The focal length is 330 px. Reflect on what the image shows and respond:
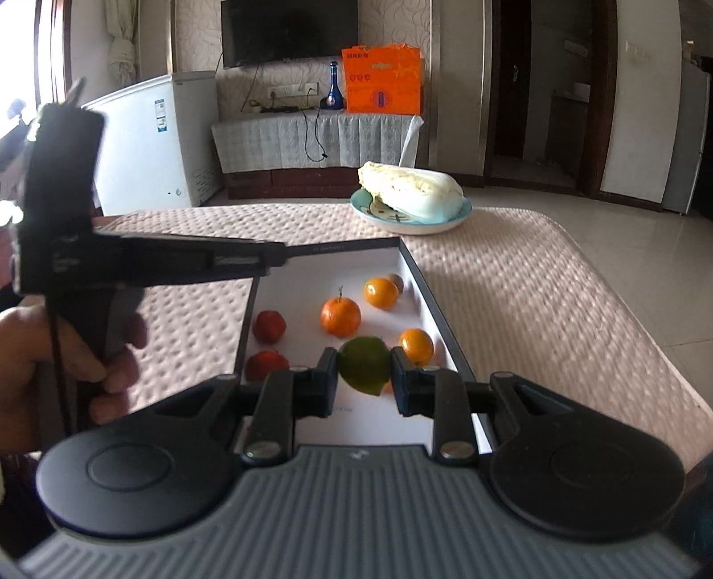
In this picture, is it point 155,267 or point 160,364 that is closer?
point 155,267

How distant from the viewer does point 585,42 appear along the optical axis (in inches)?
87.36

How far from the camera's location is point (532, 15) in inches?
87.03

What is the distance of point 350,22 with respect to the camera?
5.265 ft

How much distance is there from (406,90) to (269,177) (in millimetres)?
938

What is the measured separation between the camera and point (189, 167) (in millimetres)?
1684

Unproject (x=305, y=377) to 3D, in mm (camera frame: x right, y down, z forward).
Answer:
(-17, 32, 96)

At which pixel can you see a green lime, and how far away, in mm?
(365, 364), 126 mm

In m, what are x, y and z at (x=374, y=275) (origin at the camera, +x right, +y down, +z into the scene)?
(0.016, 0.001, 0.408)

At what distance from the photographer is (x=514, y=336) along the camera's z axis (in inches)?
12.27

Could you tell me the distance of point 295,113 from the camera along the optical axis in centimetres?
176.7

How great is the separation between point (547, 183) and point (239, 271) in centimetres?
274.5

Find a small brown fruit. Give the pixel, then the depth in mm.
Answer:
(397, 282), 361 mm

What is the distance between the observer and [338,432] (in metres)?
0.226

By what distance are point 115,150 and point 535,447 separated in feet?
7.588

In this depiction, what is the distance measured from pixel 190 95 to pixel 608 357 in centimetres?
214.3

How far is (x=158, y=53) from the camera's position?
5.667ft

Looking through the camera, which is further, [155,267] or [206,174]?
[206,174]

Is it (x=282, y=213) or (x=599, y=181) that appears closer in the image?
(x=282, y=213)
